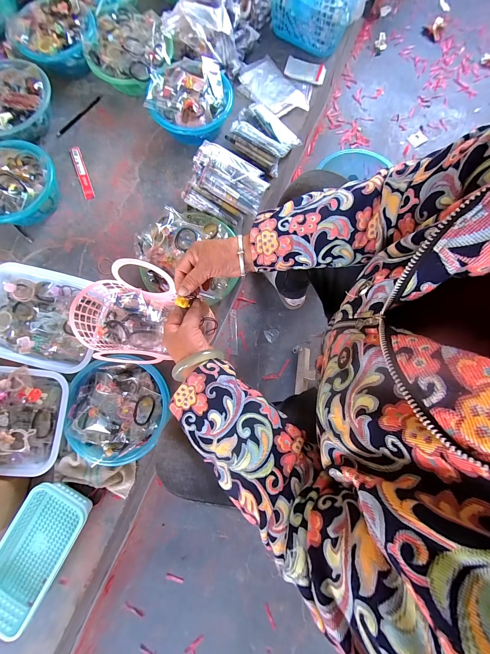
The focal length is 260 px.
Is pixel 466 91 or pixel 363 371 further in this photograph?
pixel 466 91

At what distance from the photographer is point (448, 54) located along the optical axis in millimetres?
1074

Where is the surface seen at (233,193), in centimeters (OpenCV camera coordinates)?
(-2.8, -31.8, 60.9)

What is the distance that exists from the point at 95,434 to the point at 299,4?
1.244 m

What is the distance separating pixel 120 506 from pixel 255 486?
48.8 centimetres

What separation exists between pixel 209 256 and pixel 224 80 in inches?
27.71

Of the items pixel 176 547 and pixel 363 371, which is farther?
pixel 176 547

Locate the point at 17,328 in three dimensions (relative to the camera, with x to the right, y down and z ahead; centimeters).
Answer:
(-52.5, 0.4, 59.0)

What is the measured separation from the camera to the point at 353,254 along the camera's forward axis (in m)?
0.352

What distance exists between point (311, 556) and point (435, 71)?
5.454ft

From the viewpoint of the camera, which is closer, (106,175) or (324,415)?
(324,415)

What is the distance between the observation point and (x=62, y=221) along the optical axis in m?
0.701

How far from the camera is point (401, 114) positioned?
1.020 m

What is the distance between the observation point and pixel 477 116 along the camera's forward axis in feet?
3.350

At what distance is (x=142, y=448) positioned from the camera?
537 millimetres

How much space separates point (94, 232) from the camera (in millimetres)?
699

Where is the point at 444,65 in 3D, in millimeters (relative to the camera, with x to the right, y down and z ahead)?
(832, -1083, 1060)

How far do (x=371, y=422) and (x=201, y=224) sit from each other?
0.584 m

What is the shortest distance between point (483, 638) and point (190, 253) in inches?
15.58

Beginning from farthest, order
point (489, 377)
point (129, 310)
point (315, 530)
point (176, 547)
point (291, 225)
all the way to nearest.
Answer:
point (176, 547)
point (129, 310)
point (291, 225)
point (315, 530)
point (489, 377)

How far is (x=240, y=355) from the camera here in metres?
0.820

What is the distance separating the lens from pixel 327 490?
0.807ft

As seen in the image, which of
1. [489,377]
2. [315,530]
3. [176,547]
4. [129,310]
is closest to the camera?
[489,377]
